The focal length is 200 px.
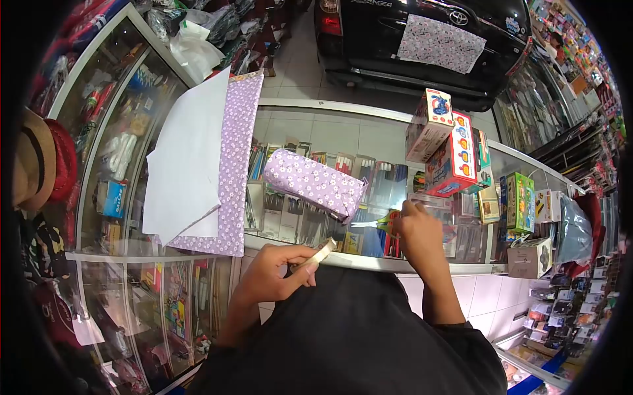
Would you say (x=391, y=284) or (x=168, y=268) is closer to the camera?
(x=391, y=284)

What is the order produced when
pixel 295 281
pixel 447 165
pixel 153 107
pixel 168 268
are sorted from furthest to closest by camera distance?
pixel 168 268 > pixel 153 107 > pixel 447 165 > pixel 295 281

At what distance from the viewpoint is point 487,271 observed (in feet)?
1.143

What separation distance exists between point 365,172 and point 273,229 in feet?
1.129

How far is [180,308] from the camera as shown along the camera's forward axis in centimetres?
76.0

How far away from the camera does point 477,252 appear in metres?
0.536

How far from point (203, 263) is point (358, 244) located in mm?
963

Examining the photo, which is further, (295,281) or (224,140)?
(224,140)

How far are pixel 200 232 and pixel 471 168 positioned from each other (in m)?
0.584

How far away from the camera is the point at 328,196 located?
0.352 metres

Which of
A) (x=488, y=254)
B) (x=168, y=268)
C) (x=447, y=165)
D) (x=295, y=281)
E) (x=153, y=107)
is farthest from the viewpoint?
(x=168, y=268)

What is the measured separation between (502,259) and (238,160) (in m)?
0.948

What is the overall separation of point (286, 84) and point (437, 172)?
71.11 inches

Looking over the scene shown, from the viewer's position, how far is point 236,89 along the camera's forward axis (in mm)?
498

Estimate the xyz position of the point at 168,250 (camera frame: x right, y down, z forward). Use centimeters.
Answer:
(-79.4, 29.0, 77.7)

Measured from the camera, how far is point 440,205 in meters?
0.589

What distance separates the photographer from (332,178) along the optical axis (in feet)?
1.168

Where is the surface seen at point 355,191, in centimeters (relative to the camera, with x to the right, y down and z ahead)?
(5.4, -0.5, 34.9)

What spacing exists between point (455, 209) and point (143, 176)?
51.08 inches

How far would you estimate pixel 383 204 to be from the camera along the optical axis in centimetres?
60.1

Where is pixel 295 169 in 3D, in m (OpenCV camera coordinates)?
(-0.051, -0.045, 0.360)

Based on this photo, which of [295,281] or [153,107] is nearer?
[295,281]

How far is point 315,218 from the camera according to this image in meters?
0.619
